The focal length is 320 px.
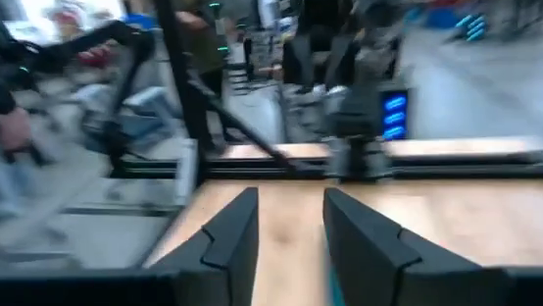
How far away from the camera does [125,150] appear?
2.667 ft

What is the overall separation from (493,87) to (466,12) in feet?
7.54

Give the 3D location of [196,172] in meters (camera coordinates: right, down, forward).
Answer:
(-0.173, 0.044, 0.729)

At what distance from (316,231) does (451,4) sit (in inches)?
229.15

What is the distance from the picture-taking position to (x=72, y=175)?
2749 mm

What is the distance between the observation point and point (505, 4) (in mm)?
4701

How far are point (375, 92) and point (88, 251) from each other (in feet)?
6.07

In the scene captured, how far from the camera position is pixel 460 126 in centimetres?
269.1

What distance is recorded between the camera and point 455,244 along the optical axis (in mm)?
483

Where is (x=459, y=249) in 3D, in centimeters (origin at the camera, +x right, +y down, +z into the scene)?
(27.7, 14.2, 47.2)

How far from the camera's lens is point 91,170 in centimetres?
278.4

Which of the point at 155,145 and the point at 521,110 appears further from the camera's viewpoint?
the point at 521,110

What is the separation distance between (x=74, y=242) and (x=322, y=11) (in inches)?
81.74

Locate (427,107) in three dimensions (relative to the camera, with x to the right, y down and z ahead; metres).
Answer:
(1.534, -0.449, 3.134)

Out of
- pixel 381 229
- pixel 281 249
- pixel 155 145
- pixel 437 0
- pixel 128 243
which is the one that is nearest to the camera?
pixel 381 229

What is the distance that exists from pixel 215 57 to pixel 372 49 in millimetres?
1929

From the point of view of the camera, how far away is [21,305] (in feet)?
0.11

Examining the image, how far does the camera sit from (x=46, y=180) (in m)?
2.70

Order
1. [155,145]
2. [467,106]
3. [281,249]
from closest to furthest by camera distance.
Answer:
1. [281,249]
2. [155,145]
3. [467,106]

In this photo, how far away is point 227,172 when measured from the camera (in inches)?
29.33

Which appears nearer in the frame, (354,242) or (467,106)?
(354,242)

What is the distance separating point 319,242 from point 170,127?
71.10 inches

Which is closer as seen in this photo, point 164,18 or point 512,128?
point 164,18
